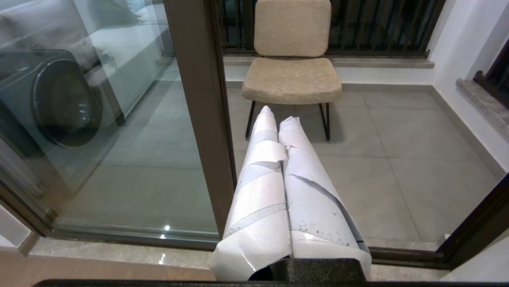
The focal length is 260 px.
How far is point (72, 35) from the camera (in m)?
0.605
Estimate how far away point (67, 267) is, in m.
1.232
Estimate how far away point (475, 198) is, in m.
1.488
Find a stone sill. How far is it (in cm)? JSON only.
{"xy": [232, 60], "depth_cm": 232.9}
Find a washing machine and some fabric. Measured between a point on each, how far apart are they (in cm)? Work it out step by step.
Washing machine: pixel (61, 108), depth ≈ 77.1 cm
Fabric: pixel (290, 82), depth ≈ 175.1 cm
Offset in the image plane ≈ 88.3 cm
Depth offset = 175.1 − 77.1 = 98.0 cm
Total distance = √(offset in the image plane² + depth offset²) = √(88.3² + 98.0²) = 131.9 cm
